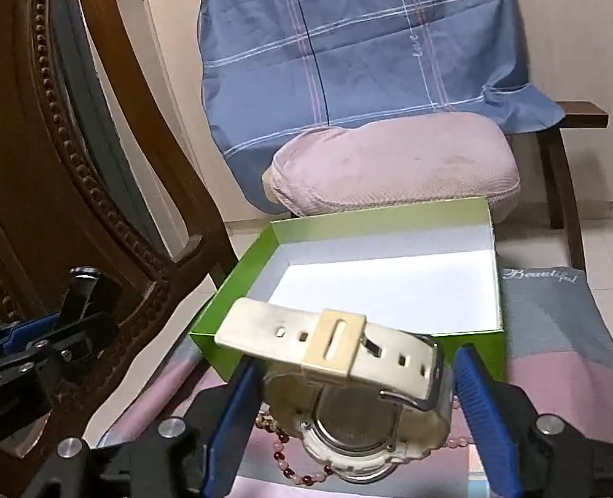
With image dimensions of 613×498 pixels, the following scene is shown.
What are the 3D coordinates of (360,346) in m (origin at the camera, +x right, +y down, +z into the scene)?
(0.014, 0.026, 0.098)

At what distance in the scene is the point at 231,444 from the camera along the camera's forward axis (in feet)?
0.26

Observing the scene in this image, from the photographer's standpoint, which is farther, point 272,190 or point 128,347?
point 272,190

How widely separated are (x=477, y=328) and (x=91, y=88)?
53.80 inches

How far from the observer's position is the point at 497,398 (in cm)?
7.7

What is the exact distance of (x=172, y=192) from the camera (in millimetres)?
441

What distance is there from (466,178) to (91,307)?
0.41 m

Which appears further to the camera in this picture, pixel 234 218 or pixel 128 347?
pixel 234 218

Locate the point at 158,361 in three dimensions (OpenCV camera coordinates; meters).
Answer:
(-0.185, 0.135, 0.425)

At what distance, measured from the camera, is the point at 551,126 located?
2.300 ft

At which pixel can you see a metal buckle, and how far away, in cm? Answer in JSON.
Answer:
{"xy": [439, 374], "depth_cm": 9.6}

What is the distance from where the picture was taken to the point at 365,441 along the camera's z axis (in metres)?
0.11

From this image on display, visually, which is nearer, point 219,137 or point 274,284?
point 274,284

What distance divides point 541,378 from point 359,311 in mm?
201

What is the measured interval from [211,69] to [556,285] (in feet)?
3.53

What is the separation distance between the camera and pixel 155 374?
373mm

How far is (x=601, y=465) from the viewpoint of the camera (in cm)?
5.1

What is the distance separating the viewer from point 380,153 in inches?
22.38
